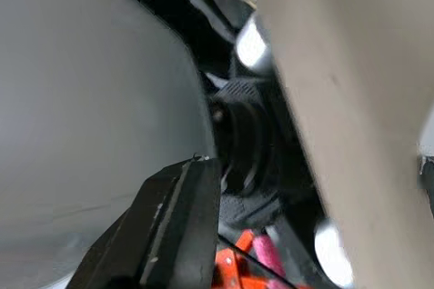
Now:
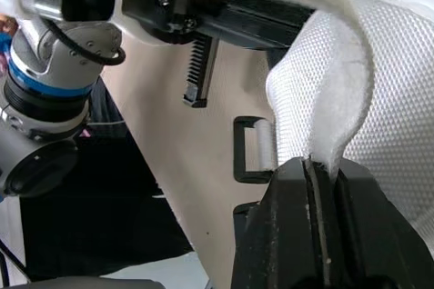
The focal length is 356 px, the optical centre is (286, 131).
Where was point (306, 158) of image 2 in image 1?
moved
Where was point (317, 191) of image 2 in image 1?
on the gripper
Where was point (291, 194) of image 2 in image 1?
on the gripper
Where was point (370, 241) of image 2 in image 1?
on the gripper
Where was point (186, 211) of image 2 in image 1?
out of view
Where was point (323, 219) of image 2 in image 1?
on the gripper
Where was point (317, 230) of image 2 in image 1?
on the gripper
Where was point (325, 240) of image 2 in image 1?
on the gripper
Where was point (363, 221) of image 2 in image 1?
on the gripper
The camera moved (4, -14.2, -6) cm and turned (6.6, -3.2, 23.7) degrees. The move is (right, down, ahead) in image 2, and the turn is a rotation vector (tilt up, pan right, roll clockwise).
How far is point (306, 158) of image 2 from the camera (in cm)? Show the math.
Same point in image 1: it moved, so can't triangulate
Depth by eye ~ 8.4 cm
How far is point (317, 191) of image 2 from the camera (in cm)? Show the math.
Same point in image 1: it moves with the camera, so can't triangulate
Depth by eye ~ 7.2 cm
